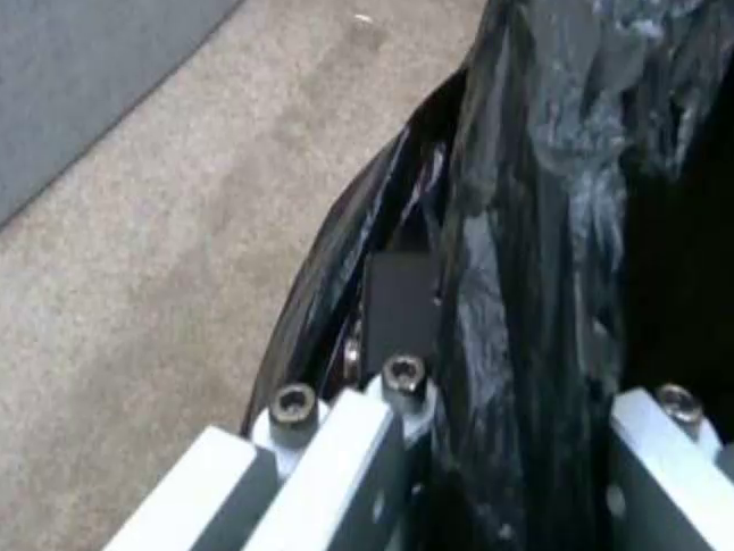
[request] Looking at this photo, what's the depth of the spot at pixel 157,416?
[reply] 0.407 m
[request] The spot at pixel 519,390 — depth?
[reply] 0.090 m
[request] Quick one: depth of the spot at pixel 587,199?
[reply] 0.085 m
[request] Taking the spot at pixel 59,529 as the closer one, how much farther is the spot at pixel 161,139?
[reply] 0.189 m
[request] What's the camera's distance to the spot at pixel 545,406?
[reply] 0.087 m
